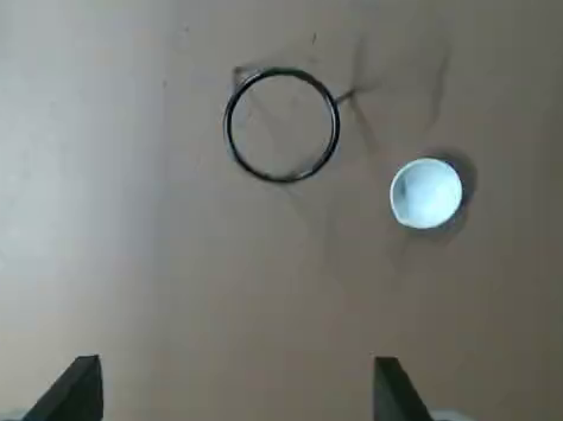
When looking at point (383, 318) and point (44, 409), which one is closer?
point (44, 409)

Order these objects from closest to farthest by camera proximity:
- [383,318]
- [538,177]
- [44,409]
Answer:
[44,409] → [538,177] → [383,318]

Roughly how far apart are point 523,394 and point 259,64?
450 mm

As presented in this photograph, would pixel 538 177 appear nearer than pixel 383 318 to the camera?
Yes

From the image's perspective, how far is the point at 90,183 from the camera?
0.47 meters

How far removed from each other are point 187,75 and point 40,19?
0.489 ft

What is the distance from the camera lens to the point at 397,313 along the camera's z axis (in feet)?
1.61

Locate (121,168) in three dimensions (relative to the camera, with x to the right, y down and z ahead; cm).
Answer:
(-16.3, -4.2, 46.1)

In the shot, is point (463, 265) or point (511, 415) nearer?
point (463, 265)

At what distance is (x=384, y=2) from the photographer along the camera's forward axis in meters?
0.41

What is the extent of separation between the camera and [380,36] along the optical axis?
1.374 ft

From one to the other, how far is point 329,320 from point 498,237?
191mm

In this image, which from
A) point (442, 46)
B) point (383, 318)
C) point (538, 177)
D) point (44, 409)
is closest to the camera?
point (44, 409)

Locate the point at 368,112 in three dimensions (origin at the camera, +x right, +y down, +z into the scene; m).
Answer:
(0.083, -0.094, 0.438)

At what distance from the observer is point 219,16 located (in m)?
0.42

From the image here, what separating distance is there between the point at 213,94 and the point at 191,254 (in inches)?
6.57

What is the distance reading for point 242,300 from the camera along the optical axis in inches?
19.47

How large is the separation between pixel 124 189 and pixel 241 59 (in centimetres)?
17.7

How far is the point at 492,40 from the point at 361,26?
11.8 cm

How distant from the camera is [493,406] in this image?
20.33 inches

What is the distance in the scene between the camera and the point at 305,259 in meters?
0.48

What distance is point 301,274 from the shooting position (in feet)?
1.59

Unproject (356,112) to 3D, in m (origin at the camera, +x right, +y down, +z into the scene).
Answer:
(0.071, -0.094, 0.438)
